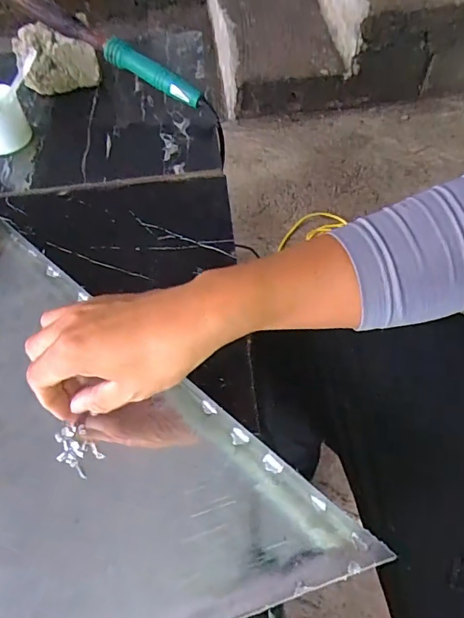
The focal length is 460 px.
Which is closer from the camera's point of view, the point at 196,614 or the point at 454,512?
the point at 196,614

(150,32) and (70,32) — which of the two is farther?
(150,32)

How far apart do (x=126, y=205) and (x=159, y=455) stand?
275mm

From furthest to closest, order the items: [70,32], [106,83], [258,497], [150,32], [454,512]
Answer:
[150,32], [106,83], [70,32], [454,512], [258,497]

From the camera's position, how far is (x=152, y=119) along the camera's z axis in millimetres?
573

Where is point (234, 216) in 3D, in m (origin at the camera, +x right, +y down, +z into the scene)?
(0.008, -0.258, 1.283)

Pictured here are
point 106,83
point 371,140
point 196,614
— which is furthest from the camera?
point 371,140

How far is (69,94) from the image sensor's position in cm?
61.9

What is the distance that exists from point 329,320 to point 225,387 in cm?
10.1

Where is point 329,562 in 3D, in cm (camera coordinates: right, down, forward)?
(6.4, 16.5, 30.4)

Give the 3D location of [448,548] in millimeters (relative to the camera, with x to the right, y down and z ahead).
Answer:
(162, 179, 352)

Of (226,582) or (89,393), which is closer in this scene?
(226,582)

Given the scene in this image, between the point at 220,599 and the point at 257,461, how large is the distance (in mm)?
89

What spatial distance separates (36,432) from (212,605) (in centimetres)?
18.0

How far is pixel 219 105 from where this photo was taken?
181.2cm

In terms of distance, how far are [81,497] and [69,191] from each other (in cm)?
32.3

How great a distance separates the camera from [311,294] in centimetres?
32.3

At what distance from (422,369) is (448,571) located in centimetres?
15.8

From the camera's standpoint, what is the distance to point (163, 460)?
1.133ft

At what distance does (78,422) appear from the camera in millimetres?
359

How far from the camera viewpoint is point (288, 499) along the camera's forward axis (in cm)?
32.6

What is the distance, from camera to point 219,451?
34.5cm

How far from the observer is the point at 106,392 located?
324 mm
